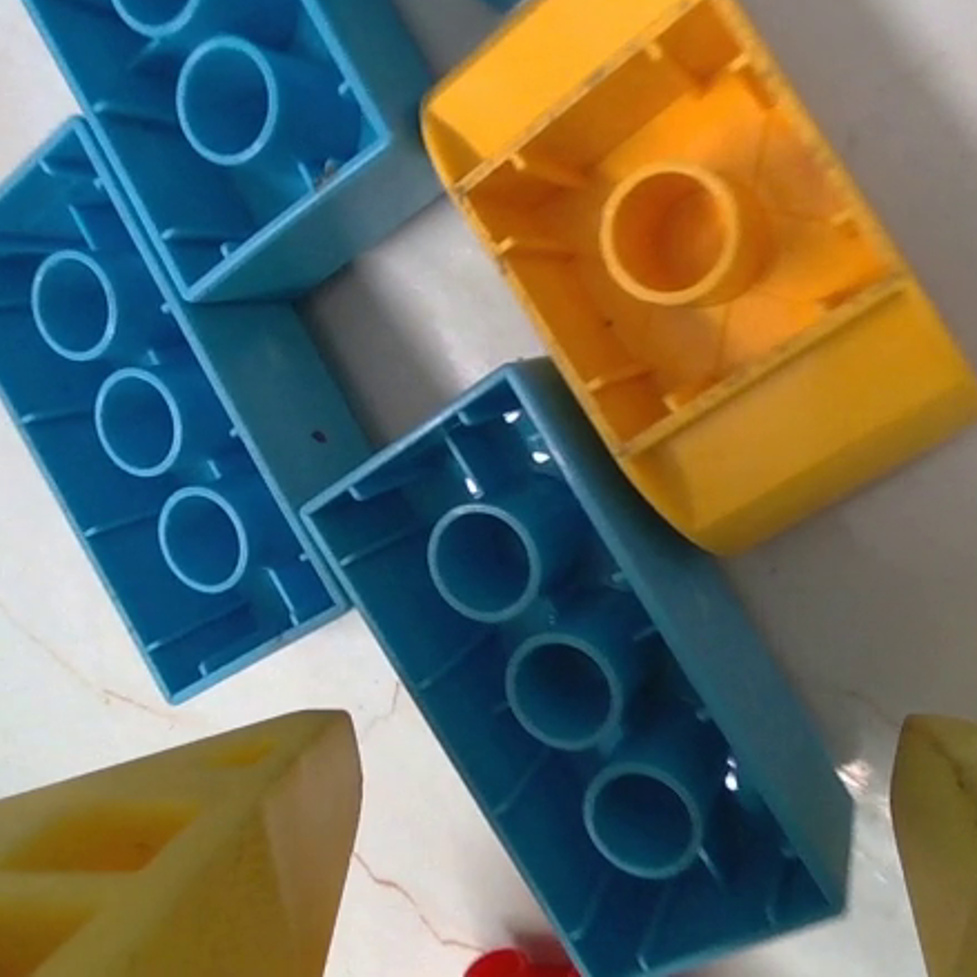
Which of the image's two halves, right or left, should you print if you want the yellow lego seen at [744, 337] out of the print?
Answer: left
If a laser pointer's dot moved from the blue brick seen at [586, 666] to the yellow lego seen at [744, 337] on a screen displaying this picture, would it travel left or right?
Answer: right
